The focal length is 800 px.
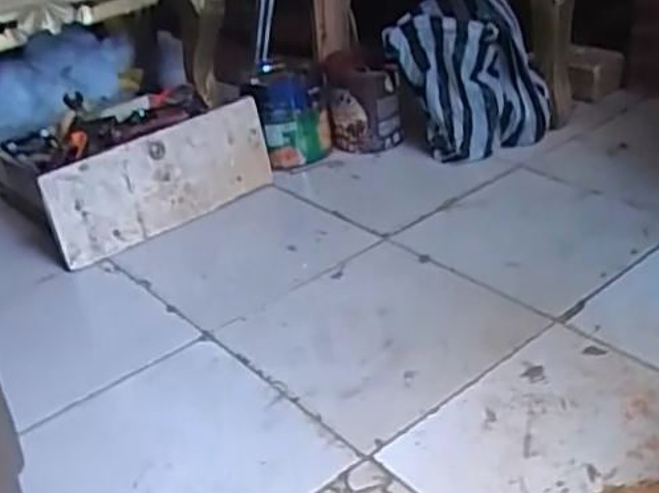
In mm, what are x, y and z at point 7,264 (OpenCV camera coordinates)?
(-474, 26, 1208)

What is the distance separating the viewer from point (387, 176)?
1.30 m

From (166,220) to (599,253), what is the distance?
628mm

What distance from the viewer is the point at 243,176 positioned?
1264mm

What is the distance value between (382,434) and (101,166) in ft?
1.90

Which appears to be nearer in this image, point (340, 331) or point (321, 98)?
point (340, 331)

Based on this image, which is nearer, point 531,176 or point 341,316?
point 341,316

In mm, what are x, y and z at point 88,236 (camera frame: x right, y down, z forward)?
(-338, -14, 1144)

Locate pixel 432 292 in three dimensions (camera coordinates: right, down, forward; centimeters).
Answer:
(13.1, 5.8, 101.1)

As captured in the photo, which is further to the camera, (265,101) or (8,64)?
(8,64)

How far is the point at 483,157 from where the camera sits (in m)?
1.33

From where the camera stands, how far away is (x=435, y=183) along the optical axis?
4.106ft

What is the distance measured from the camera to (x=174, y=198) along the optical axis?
1209 mm

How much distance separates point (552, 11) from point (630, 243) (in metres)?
0.47

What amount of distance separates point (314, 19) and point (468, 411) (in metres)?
0.95

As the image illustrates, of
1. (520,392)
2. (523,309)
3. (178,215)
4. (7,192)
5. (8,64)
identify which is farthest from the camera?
(8,64)

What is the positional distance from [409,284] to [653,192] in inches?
15.93

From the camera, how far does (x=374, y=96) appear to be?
53.00 inches

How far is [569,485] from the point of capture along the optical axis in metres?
0.72

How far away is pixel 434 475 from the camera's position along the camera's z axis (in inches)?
29.58

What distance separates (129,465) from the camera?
2.667 feet

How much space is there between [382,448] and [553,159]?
703 mm

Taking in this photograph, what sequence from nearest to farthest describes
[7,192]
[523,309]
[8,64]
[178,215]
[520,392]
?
[520,392] < [523,309] < [178,215] < [7,192] < [8,64]
